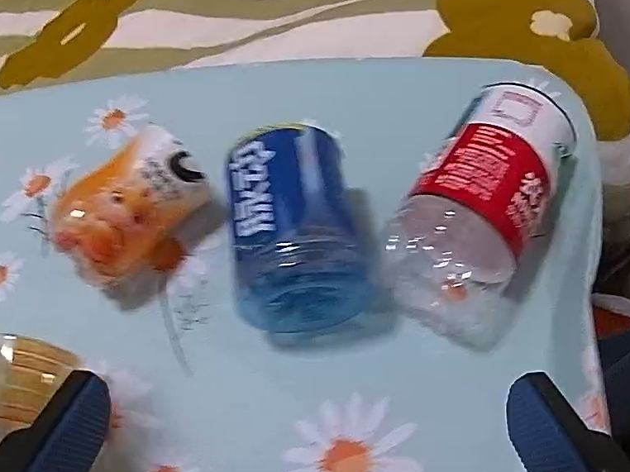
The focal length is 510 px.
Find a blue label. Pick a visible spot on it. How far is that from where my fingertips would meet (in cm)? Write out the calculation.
Where the fingertips would meet: at (307, 378), depth ≈ 12.9 cm
Blue label: at (286, 184), depth ≈ 22.9 cm
Forward = object depth - fingertip depth = 22.9 - 12.9 = 10.0 cm
Right of the fingertips ≈ -0.9 cm
Down from the fingertips ≈ -6.1 cm
Distance = √(forward² + right² + down²) = √(10.0² + (-0.9)² + (-6.1)²) = 11.7 cm
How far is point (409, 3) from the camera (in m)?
0.510
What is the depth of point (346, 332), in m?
0.255
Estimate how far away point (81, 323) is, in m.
0.279
